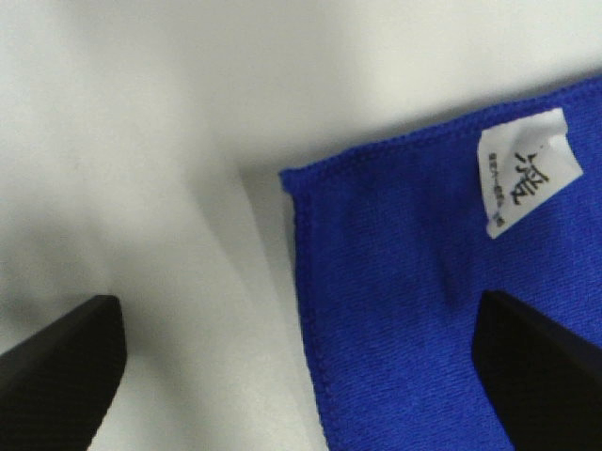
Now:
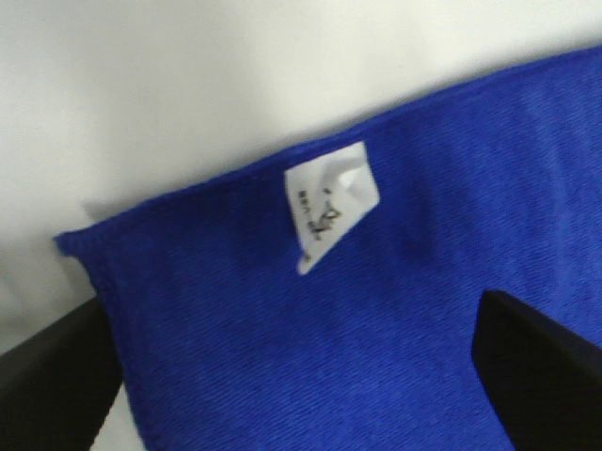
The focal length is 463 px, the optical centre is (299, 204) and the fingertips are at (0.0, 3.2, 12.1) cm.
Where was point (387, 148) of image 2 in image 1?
[584, 118]
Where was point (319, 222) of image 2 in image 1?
[517, 186]
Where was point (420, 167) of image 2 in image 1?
out of view
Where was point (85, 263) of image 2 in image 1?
[295, 201]
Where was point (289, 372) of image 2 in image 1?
[452, 334]
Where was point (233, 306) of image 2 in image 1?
[407, 261]
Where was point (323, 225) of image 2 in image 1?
[523, 190]
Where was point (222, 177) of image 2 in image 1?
[420, 132]
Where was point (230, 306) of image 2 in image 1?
[404, 261]
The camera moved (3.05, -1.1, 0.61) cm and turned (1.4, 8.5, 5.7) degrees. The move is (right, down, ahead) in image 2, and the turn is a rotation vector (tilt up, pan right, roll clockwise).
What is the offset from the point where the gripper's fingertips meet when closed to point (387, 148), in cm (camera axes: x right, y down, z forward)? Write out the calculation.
Match in image 1: (584, 118)
Lens distortion: small
Without the rotation = (584, 118) rotated by (-1.4, -8.5, -5.7) degrees = (487, 113)
Parallax in x = 487 - 387 = 100 px
Pixels from centre = 487 - 299 = 188 px
Depth = (focal length * move right - pixels from centre * move ahead) / parallax = (463 * 3.05 - 188 * 0.61) / 100 = (1412.15 - 114.68) / 100 = 1297.47 / 100 = 13.0 cm
Right of the camera = (x - centre x) * depth / focal length = (387 - 299) * 13.0 / 463 = 2.5 cm
Down from the camera = (y - centre y) * depth / focal length = (148 - 204) * 13.0 / 463 = -1.6 cm
Offset = (right, down, depth) - fingertips = (2.5, -1.6, 13.0) - (0.0, 3.2, 12.1) = (2.5, -4.8, 0.9) cm
Between the fingers? no
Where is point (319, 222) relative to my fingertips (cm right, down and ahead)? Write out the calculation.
Match in image 1: (517, 186)
Lens distortion: small
Without the rotation = (517, 186) rotated by (-1.4, -8.5, -5.7) degrees = (436, 181)
Parallax in x = 436 - 319 = 117 px
Pixels from centre = 436 - 299 = 137 px
Depth = (focal length * move right - pixels from centre * move ahead) / parallax = (463 * 3.05 - 137 * 0.61) / 117 = (1412.15 - 83.57) / 117 = 1328.58 / 117 = 11.4 cm
Right of the camera = (x - centre x) * depth / focal length = (319 - 299) * 11.4 / 463 = 0.5 cm
Down from the camera = (y - centre y) * depth / focal length = (222 - 204) * 11.4 / 463 = 0.4 cm
Offset = (right, down, depth) - fingertips = (0.5, 0.4, 11.4) - (0.0, 3.2, 12.1) = (0.5, -2.8, -0.7) cm
Between the fingers? no
